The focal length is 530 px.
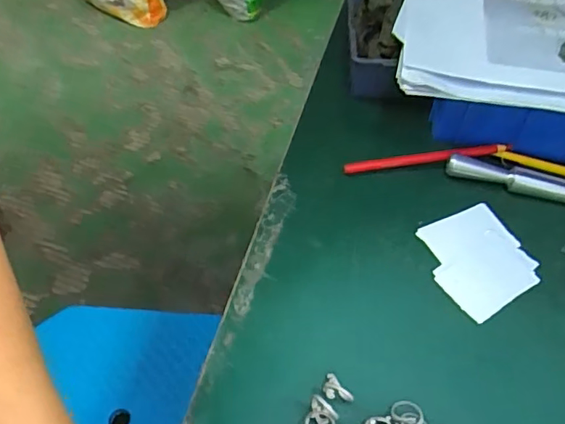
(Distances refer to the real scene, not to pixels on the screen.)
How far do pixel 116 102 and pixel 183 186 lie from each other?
46.6 cm

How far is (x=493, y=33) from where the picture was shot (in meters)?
0.483

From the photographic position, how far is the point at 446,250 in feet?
1.519

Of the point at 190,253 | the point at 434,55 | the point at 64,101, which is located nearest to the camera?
the point at 434,55

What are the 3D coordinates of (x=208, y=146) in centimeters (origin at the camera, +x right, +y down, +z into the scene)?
(-22.2, -19.6, 158.0)

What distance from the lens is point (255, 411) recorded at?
0.379 meters

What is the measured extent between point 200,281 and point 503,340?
946 mm

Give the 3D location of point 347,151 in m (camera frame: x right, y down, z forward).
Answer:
(0.063, -0.059, 0.517)

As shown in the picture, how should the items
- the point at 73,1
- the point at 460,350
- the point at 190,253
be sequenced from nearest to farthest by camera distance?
the point at 460,350, the point at 190,253, the point at 73,1

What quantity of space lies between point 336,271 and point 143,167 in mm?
1163

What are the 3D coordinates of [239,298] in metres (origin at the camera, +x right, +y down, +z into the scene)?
(-0.035, 0.071, 0.432)

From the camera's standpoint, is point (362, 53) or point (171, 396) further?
point (171, 396)

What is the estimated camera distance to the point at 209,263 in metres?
1.282

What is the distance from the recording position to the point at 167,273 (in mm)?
1292

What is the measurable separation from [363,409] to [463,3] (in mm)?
374

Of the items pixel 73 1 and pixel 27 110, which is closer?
pixel 27 110

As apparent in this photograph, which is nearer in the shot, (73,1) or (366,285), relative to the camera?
(366,285)

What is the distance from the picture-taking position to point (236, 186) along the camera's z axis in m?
1.444

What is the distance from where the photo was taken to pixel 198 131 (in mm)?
1614

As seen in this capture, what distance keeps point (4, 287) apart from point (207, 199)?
117.7 centimetres

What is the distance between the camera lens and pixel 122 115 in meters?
1.674

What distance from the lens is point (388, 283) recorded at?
44.4cm

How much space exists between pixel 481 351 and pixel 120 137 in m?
1.373
